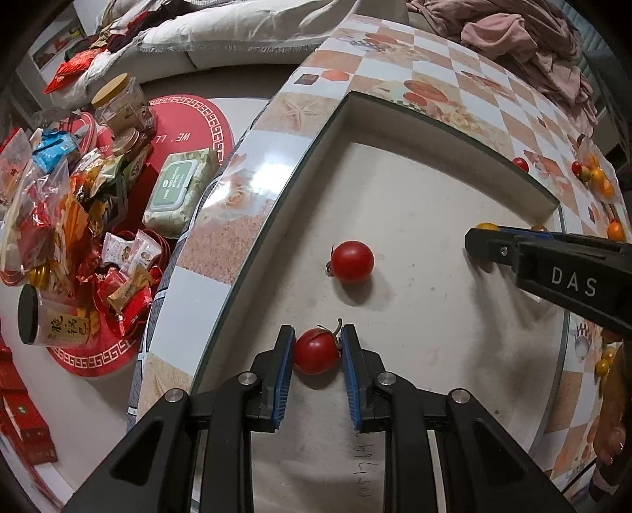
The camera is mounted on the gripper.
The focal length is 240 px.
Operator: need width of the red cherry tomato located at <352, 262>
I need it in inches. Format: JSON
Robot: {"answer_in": 0.9}
